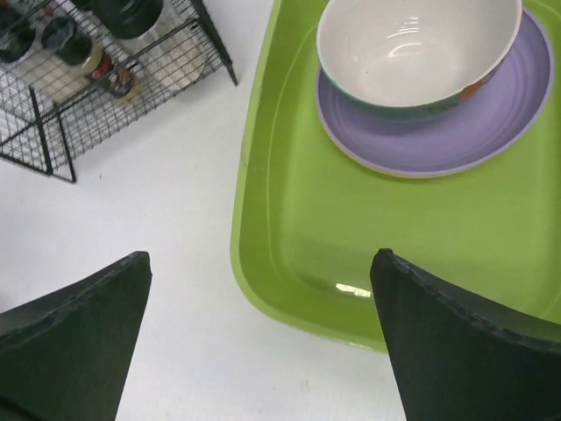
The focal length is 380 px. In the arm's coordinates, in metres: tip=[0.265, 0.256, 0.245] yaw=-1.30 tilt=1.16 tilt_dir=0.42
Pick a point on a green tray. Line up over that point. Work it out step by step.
Green tray: at (515, 227)
Where the gripper would land: (340, 291)
Gap right in the image ≈ 0.156 m
Gap up in the image ≈ 0.052 m
Image right, in the arm's axes = (cos(yaw), sin(yaw)) = (cos(-1.30), sin(-1.30)) = (0.267, -0.964)
Image up, in the arm's axes = (-sin(yaw), cos(yaw)) = (0.964, 0.267)
Move = gap right × image right + gap up × image up = 0.156 × (0.267, -0.964) + 0.052 × (0.964, 0.267) = (0.092, -0.136) m
Target = tip + move = (0.265, 0.256) + (0.092, -0.136) = (0.357, 0.120) m
Distance to move = √(0.092² + (-0.136)²) = 0.164 m
Already lined up (within 0.02 m)? 0.164 ≥ 0.02, so no
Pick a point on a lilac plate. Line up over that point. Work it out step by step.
Lilac plate: at (437, 146)
Where the gripper would land: (340, 291)
Gap right in the image ≈ 0.098 m
Gap up in the image ≈ 0.126 m
Image right, in the arm's axes = (cos(yaw), sin(yaw)) = (cos(-1.30), sin(-1.30)) = (0.267, -0.964)
Image up, in the arm's axes = (-sin(yaw), cos(yaw)) = (0.964, 0.267)
Move = gap right × image right + gap up × image up = 0.098 × (0.267, -0.964) + 0.126 × (0.964, 0.267) = (0.148, -0.061) m
Target = tip + move = (0.265, 0.256) + (0.148, -0.061) = (0.413, 0.195) m
Distance to move = √(0.148² + (-0.061)²) = 0.160 m
Already lined up (within 0.02 m)? 0.160 ≥ 0.02, so no
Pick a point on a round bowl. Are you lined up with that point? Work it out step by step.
Round bowl: at (412, 53)
Where the gripper would land: (340, 291)
Gap right in the image ≈ 0.084 m
Gap up in the image ≈ 0.216 m
Image right, in the arm's axes = (cos(yaw), sin(yaw)) = (cos(-1.30), sin(-1.30)) = (0.267, -0.964)
Image up, in the arm's axes = (-sin(yaw), cos(yaw)) = (0.964, 0.267)
Move = gap right × image right + gap up × image up = 0.084 × (0.267, -0.964) + 0.216 × (0.964, 0.267) = (0.231, -0.023) m
Target = tip + move = (0.265, 0.256) + (0.231, -0.023) = (0.496, 0.233) m
Distance to move = √(0.231² + (-0.023)²) = 0.232 m
Lined up (within 0.02 m)? 0.232 ≥ 0.02, so no
